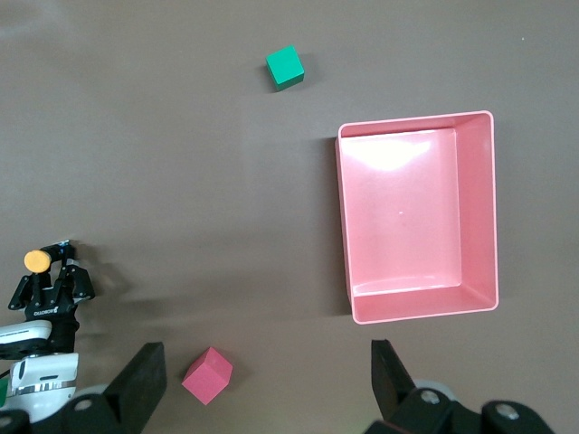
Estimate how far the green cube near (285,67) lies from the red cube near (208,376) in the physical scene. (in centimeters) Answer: About 54.5 centimeters.
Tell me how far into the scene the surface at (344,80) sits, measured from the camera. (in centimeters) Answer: It's about 61.9 centimeters away.
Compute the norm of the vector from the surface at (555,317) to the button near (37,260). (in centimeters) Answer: Just about 94.3 centimeters.
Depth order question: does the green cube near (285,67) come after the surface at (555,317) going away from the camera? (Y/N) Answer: N.
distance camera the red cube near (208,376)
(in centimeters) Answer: I'd estimate 61.4 centimeters.
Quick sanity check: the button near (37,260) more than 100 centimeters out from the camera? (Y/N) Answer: N.
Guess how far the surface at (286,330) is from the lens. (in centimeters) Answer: 67.4 centimeters, roughly.
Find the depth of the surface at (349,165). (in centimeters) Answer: 63.5 centimeters or so.
